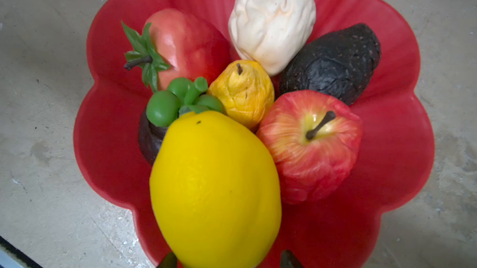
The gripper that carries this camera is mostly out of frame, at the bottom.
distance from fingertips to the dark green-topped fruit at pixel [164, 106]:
90 millimeters.
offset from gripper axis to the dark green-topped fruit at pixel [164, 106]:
37 millimeters to the left; 62 millimeters up.
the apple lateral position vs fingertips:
49 millimeters to the right.
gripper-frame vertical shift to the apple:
46 millimeters up.
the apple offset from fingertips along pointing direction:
35 millimeters.
